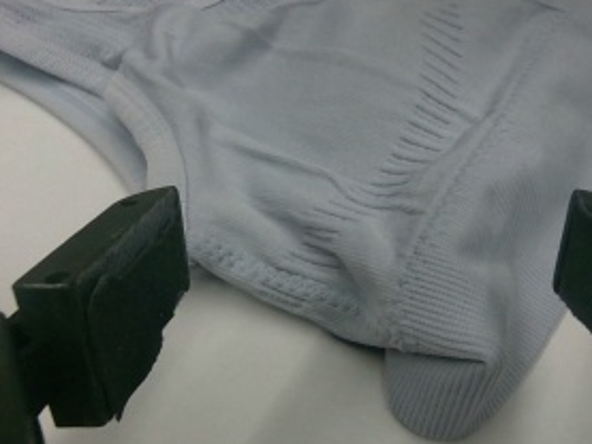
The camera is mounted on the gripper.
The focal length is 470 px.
(1) Determine the distance from the surface at (x=398, y=363) to the surface at (x=135, y=368). Answer in centimetres. Number only.
Solution: 6.5
(2) From the surface at (x=441, y=314), how far is the surface at (x=274, y=250) (centimetres)? Number only.
Solution: 6.1
(3) Please determine whether the surface at (x=441, y=314) is closer to the camera than the surface at (x=520, y=82). Reply YES or NO.
Solution: YES
(4) Work out how far the surface at (x=135, y=368) is from the camera's viewpoint. Answer in centimetres. Number only.
Solution: 7.8
(5) Tell me the distance between the camera and the surface at (x=274, y=250). Answer in centimetres. Number only.
Solution: 14.8
